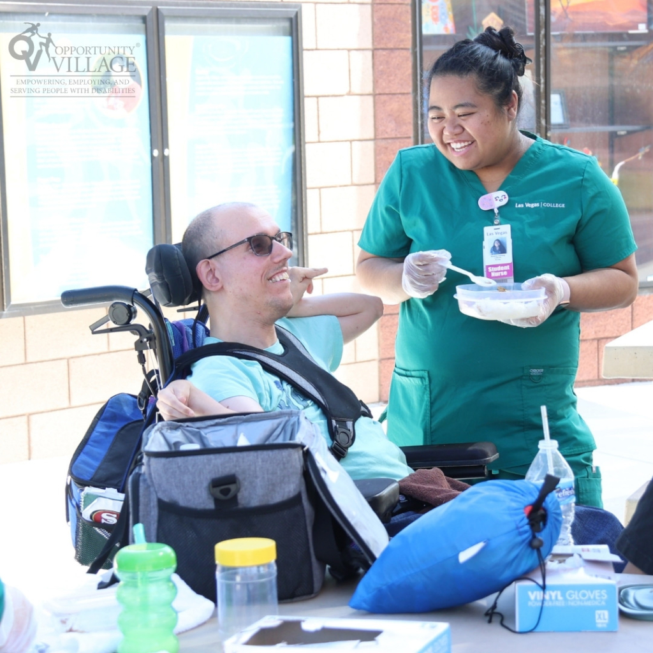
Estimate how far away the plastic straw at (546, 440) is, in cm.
462.7
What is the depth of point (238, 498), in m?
4.45
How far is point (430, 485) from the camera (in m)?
4.86
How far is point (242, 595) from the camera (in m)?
4.37
